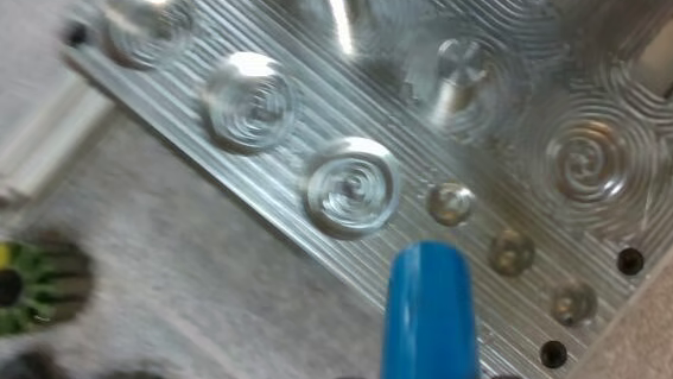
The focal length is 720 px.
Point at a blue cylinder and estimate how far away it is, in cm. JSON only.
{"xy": [426, 332], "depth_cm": 11.4}
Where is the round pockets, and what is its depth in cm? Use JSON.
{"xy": [251, 105], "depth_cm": 28.5}
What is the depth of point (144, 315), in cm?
33.4
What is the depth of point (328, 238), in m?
0.282
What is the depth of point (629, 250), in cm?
28.0
